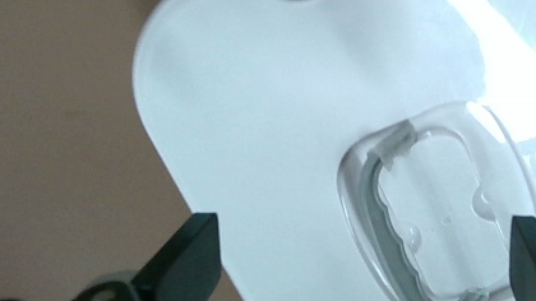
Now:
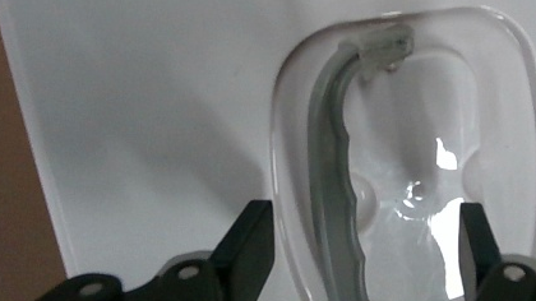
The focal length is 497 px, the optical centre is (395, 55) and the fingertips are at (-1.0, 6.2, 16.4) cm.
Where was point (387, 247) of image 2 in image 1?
[435, 258]
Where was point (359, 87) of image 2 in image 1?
[388, 171]
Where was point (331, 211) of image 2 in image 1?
[386, 250]
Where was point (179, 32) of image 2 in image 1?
[271, 169]
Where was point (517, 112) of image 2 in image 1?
[499, 155]
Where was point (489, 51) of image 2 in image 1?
[469, 122]
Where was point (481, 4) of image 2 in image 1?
[455, 98]
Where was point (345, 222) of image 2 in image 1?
[398, 254]
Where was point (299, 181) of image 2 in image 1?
[370, 235]
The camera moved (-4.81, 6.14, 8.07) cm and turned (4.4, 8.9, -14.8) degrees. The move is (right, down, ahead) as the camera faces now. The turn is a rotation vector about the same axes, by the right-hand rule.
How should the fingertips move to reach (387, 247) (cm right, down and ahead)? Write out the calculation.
Same point in image 1: (435, 258)
Lens distortion: small
With the camera's turn undone = (435, 258) rotated by (-4.4, -8.9, 14.8) degrees = (298, 299)
Parallax in x = 298 - 387 = -89 px
Pixels from centre = 298 - 395 = -97 px
Depth = (focal length * move right - pixels from centre * move ahead) / parallax = (497 * (-4.81) - (-97) * 8.07) / (-89) = (-2390.57 - (-782.79)) / (-89) = -1607.78 / (-89) = 18.1 cm
Right of the camera = (x - centre x) * depth / focal length = (387 - 395) * 18.1 / 497 = -0.3 cm
Down from the camera = (y - centre y) * depth / focal length = (247 - 55) * 18.1 / 497 = 7.0 cm
From the fingertips = (right, down, depth) - fingertips = (-0.3, 7.0, 18.1) - (-1.0, 6.2, 16.4) = (0.7, 0.8, 1.7) cm
Between the fingers? no
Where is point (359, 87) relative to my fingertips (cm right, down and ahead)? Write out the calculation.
Same point in image 1: (388, 171)
Lens distortion: small
With the camera's turn undone = (388, 171) rotated by (-4.4, -8.9, 14.8) degrees = (274, 198)
Parallax in y = 198 - 87 = 111 px
Pixels from centre = 198 - 55 = 143 px
Depth = (focal length * move down - pixels from centre * move ahead) / parallax = (497 * 6.14 - 143 * 8.07) / 111 = (3051.58 - 1154.01) / 111 = 1897.57 / 111 = 17.1 cm
Right of the camera = (x - centre x) * depth / focal length = (359 - 395) * 17.1 / 497 = -1.2 cm
Down from the camera = (y - centre y) * depth / focal length = (87 - 55) * 17.1 / 497 = 1.1 cm
From the fingertips = (right, down, depth) - fingertips = (-1.2, 1.1, 17.1) - (-1.0, 6.2, 16.4) = (-0.2, -5.1, 0.7) cm
Between the fingers? no
